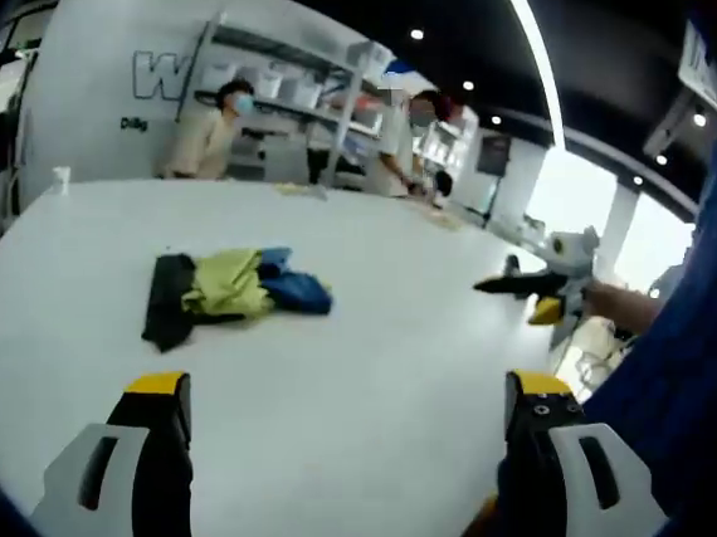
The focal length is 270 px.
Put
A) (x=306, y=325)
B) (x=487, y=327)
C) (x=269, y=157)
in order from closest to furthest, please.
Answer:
(x=306, y=325) < (x=487, y=327) < (x=269, y=157)

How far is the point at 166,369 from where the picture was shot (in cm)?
22.0

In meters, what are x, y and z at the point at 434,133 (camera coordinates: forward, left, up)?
(3.666, -1.194, 2.066)

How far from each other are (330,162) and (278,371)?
99.39 inches

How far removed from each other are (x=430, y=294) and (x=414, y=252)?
10.80 inches

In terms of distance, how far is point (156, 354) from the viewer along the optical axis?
0.229m

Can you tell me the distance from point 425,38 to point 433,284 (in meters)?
3.742

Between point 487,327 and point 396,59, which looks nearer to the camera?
point 487,327

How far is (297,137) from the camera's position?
2.752 metres

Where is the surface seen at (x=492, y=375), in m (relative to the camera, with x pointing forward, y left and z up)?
(0.378, -0.221, -0.176)

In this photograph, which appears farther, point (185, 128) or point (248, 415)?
point (185, 128)

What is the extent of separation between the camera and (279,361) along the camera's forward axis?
11.72 inches

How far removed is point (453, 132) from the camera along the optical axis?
3.705 metres

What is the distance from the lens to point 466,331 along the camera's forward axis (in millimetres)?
483

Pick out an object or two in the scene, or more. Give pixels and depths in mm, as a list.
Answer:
- white table (355, 434): 237 mm

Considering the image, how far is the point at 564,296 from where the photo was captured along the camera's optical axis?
26.4 cm

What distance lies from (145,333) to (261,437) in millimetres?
186

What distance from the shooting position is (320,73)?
97.70 inches
